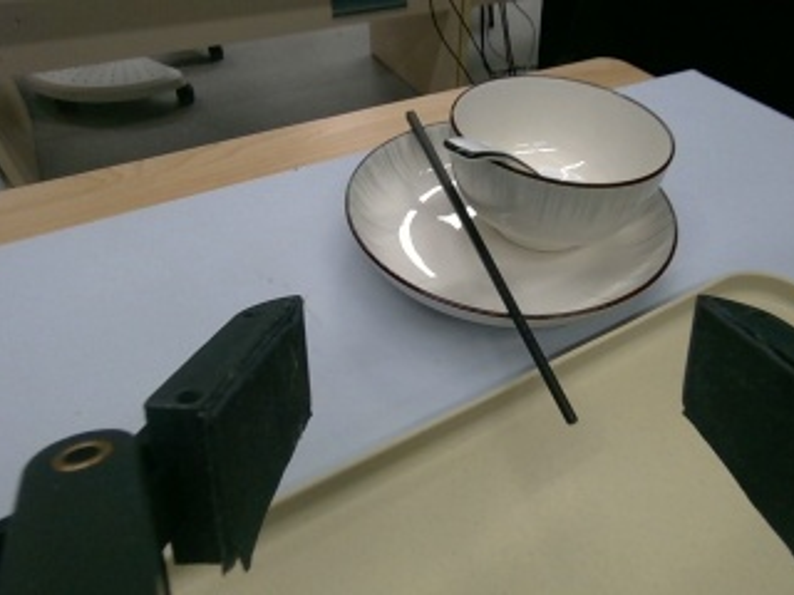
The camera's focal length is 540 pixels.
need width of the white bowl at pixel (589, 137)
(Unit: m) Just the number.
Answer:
0.107
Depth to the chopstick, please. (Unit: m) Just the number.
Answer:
0.342
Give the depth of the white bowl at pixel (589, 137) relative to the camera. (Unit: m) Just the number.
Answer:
0.315
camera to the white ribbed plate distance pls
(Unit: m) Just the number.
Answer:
0.285
